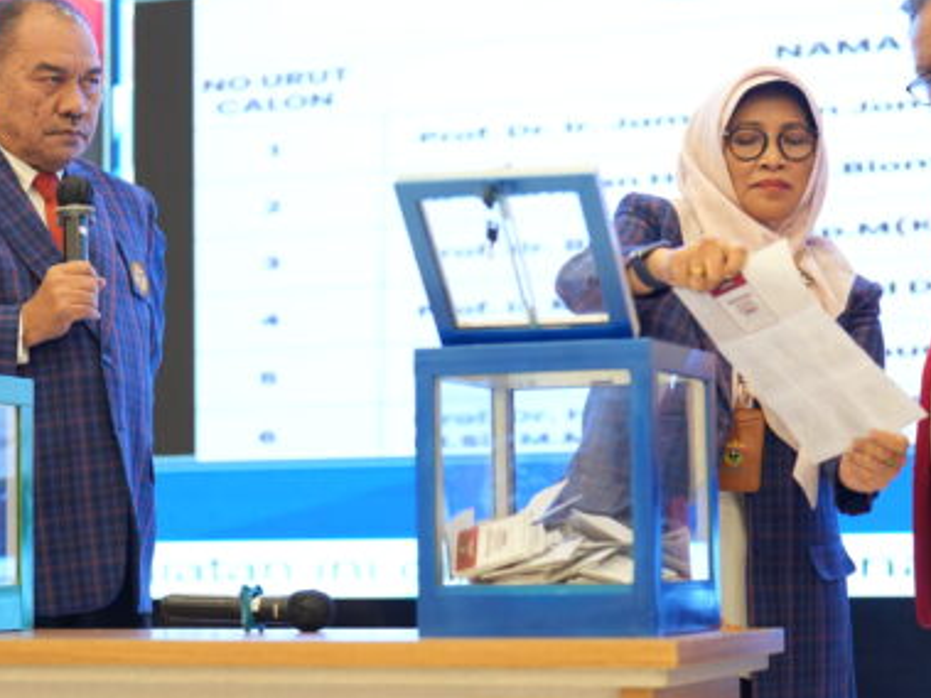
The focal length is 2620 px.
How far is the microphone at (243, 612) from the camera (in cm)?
315.0
